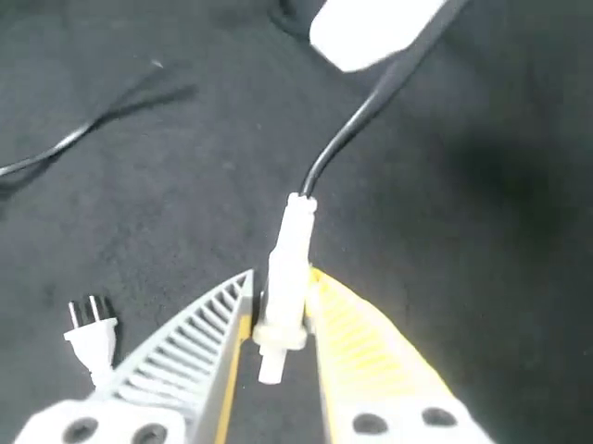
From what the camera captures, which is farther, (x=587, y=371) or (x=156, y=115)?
(x=156, y=115)

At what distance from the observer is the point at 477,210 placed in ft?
0.670

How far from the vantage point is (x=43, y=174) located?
24.9 cm

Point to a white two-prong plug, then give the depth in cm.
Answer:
[94,346], 22.2 cm

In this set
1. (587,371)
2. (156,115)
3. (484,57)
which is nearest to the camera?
(587,371)

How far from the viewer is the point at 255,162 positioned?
0.226 metres

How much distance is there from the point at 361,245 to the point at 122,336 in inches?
5.37

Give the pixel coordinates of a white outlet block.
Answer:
(371, 28)

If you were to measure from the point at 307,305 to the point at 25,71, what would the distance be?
0.808 feet

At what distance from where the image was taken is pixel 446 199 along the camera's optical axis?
207mm

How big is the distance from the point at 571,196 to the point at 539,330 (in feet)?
0.210

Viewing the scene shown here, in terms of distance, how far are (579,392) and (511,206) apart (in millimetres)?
88

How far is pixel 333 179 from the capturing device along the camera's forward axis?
8.57 inches

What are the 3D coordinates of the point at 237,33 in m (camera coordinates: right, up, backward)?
(-0.027, 0.103, -0.237)

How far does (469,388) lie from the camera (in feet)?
0.643

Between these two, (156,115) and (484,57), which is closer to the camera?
(484,57)

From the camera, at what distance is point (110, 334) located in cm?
22.4

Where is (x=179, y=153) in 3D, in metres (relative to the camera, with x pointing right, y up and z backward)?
(-0.059, 0.036, -0.235)

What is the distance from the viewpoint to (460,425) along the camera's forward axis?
7.3 cm
